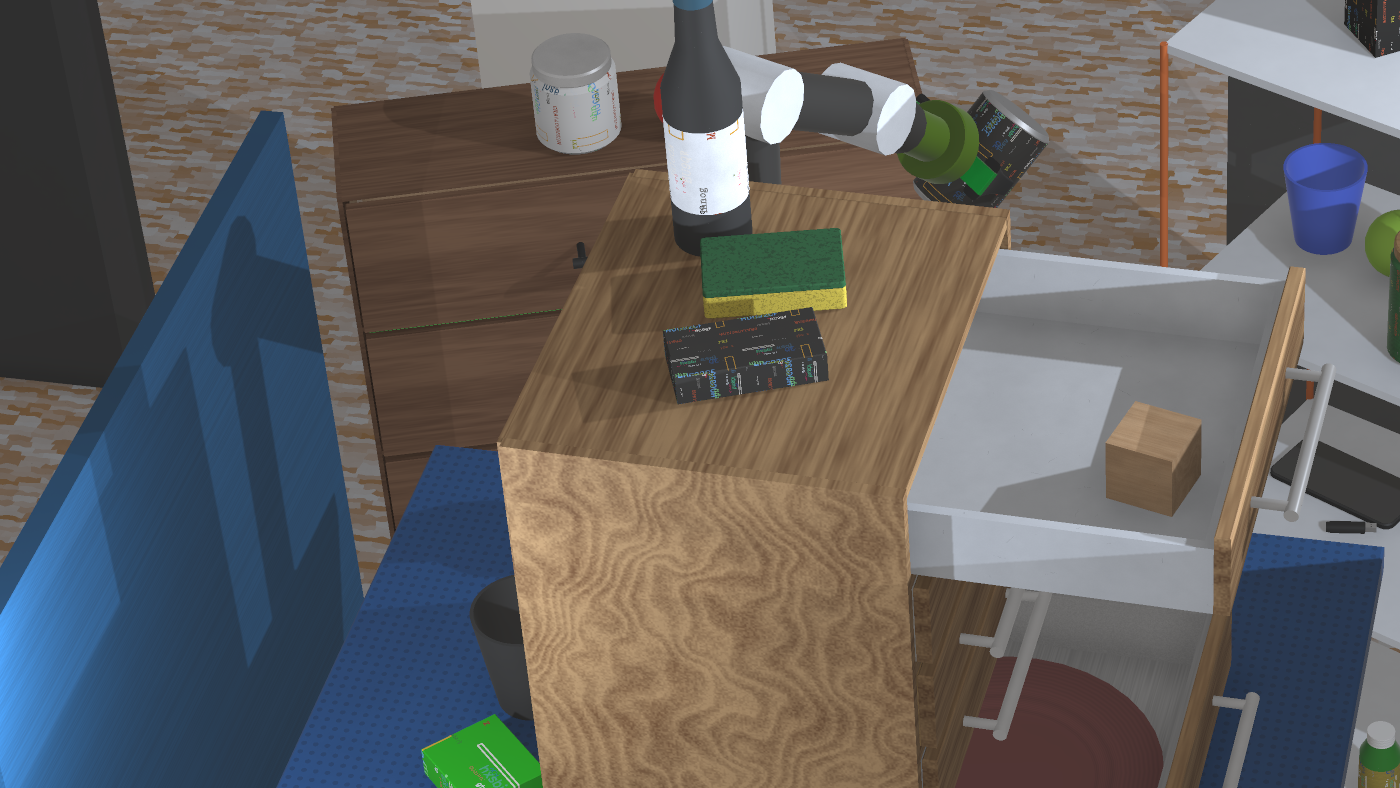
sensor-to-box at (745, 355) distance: 2.93 metres.
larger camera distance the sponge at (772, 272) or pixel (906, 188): Pixel (906, 188).
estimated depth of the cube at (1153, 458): 2.90 metres.
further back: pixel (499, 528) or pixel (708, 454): Pixel (499, 528).
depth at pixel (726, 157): 3.02 metres.
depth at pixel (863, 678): 2.96 metres.
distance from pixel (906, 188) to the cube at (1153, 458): 1.23 metres.
